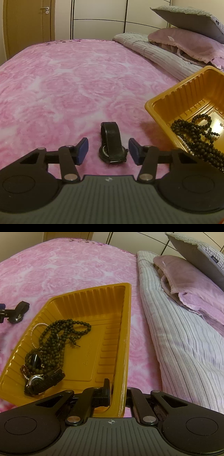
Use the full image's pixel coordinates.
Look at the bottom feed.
So how far away from us is the loose watch @ (20, 312) in this picture?
A. 27.0 cm B. 19.2 cm
Answer:
A. 27.0 cm
Which of these two is further from the camera: the mauve pillow @ (197, 297), the striped grey quilt @ (189, 352)?
A. the mauve pillow B. the striped grey quilt
Answer:
A. the mauve pillow
Pixel (133, 274) closer than pixel (50, 312)?
A. No B. Yes
Answer:
A. No
How far away does pixel (110, 306) sit from the point where this was shot?
A. 54.2 cm B. 28.7 cm
Answer:
B. 28.7 cm
Give me the depth of pixel (153, 365).
A. 211.3 cm B. 59.9 cm C. 112.5 cm D. 31.9 cm
Answer:
D. 31.9 cm
Estimate the real-world distance between the loose watch @ (20, 312) and the mauve pillow @ (197, 297).
A. 100.0 cm B. 52.6 cm
Answer:
B. 52.6 cm
How far does the camera sit from pixel (32, 334)?
A. 22.8 cm B. 11.8 cm
Answer:
A. 22.8 cm
Which would the camera see as farther away: pixel (121, 295) or pixel (65, 369)?
A. pixel (65, 369) B. pixel (121, 295)
Answer:
B. pixel (121, 295)
